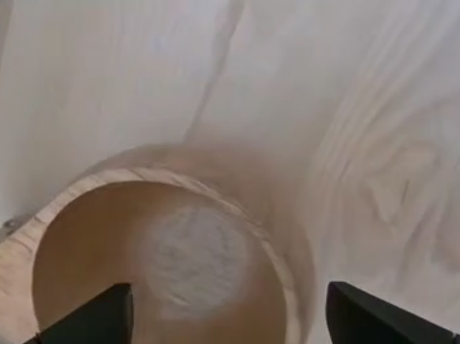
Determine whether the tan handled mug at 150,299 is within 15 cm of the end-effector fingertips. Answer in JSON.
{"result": true}

